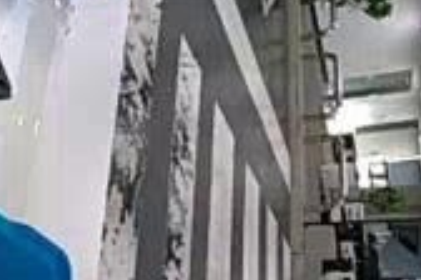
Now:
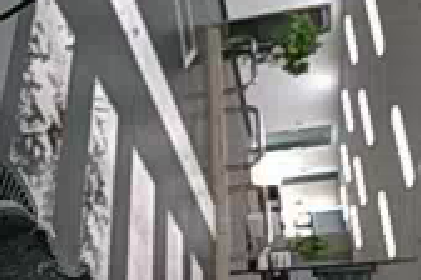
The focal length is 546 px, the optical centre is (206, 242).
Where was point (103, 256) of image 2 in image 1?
[188, 208]
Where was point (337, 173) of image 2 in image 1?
[416, 122]
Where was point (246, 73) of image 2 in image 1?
[325, 18]
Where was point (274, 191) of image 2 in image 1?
[349, 140]
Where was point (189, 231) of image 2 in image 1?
[265, 183]
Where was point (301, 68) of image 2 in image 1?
[385, 11]
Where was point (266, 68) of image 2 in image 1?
[346, 12]
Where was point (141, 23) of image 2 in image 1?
out of view
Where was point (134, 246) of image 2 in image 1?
[214, 198]
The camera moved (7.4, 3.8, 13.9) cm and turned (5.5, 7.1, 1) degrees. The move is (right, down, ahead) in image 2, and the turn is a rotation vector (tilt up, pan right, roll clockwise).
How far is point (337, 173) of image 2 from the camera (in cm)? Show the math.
In image 1: (416, 122)
Lens distortion: small
Without the rotation = (416, 122) rotated by (-5.5, -7.1, -1) degrees = (337, 177)
Shift in y = 177 - 173 = 4 px, too small to triangulate
Depth by eye ~ 1055.7 cm
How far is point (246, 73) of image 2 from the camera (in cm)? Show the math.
In image 1: (325, 18)
Lens distortion: small
Without the rotation = (325, 18) rotated by (-5.5, -7.1, -1) degrees = (250, 79)
Shift in y = 79 - 73 = 6 px, too small to triangulate
Depth by eye ~ 935.5 cm
